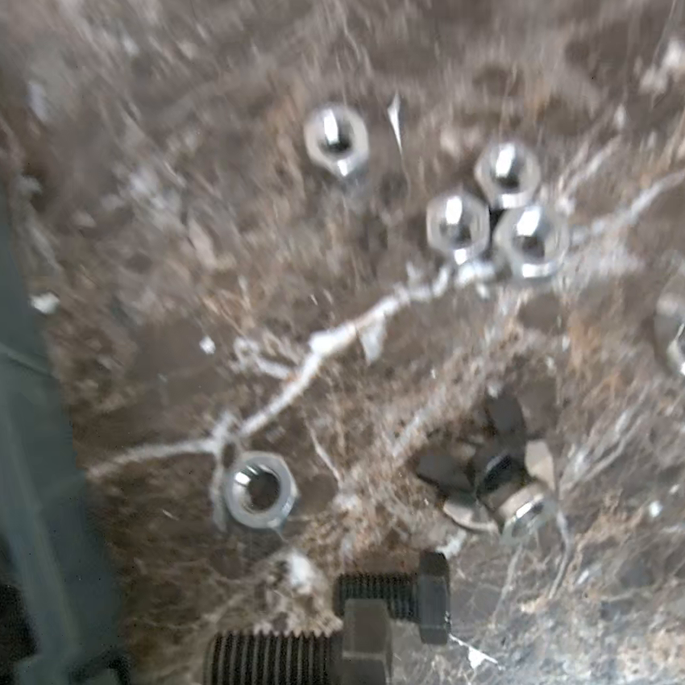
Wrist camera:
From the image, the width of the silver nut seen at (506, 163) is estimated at two centimetres.
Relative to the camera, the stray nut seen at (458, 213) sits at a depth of eighteen centimetres.
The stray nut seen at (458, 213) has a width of two centimetres.
